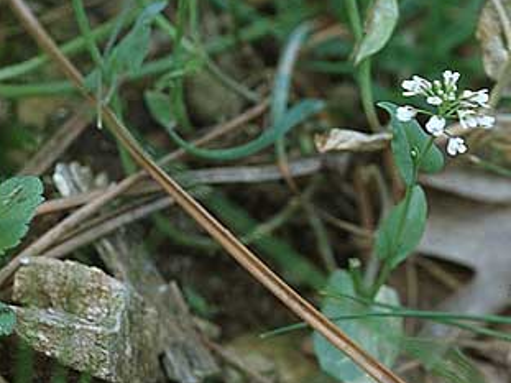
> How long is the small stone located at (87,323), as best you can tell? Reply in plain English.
At its longest, the small stone located at (87,323) measures roughly 4.0 cm.
